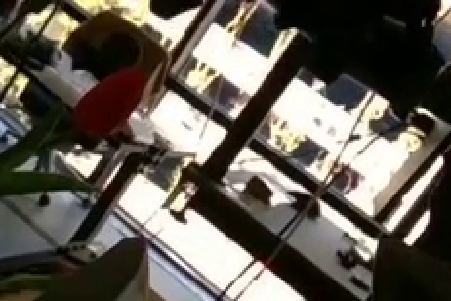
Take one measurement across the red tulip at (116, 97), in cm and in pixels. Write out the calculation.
Real size ≈ 4.7 cm
Endpoints: (83, 131), (141, 73)
Size in the image = √((141 − 83)² + (131 − 73)²) = 82 px
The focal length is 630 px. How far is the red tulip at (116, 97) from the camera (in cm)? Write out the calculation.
Depth = focal length × real size ÷ size in the image = 630 × 4.7 ÷ 82 = 36.1 cm
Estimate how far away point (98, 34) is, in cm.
349.1
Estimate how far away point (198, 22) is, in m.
3.614
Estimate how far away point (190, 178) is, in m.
1.201
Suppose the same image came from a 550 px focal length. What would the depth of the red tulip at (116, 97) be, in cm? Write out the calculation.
Depth = focal length × real size ÷ size in the image = 550 × 4.7 ÷ 82 = 31.5 cm
